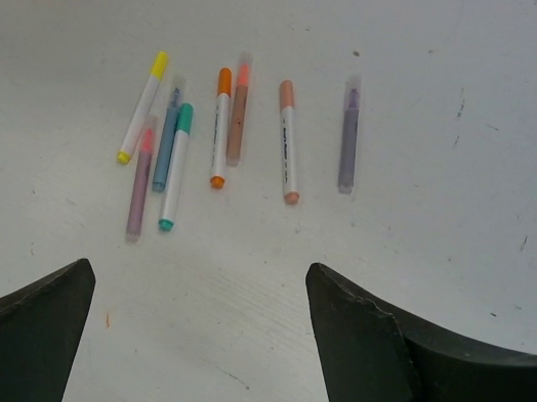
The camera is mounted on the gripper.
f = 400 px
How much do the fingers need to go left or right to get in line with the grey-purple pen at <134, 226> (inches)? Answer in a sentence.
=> Measured sideways from the fingers, the position of the grey-purple pen at <134, 226> is 2.5 in to the left.
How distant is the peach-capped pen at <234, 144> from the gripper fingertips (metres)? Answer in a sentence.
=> The gap from the gripper tips to the peach-capped pen at <234, 144> is around 0.229 m.
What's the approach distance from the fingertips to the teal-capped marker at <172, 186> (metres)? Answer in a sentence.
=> In the pointing direction, the distance still to close between the jaws and the teal-capped marker at <172, 186> is 0.164 m.
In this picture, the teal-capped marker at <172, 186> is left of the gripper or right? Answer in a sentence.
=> Relative to the end effector, the teal-capped marker at <172, 186> falls on the left.
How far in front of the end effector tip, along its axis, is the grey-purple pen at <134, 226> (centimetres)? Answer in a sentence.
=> Depth-wise, along the approach, the grey-purple pen at <134, 226> lies in front of the fingers by 13.2 cm.
